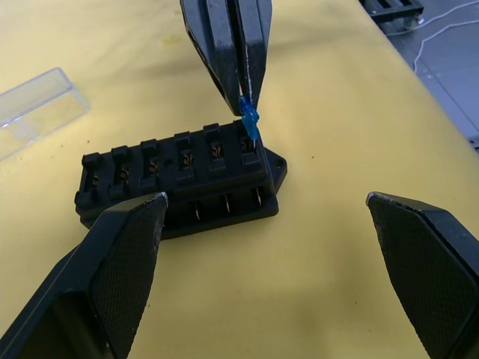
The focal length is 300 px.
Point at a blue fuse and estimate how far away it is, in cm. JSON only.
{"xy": [250, 117], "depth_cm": 12.3}
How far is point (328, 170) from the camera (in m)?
0.156
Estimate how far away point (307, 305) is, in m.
0.121
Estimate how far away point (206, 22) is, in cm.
11.0
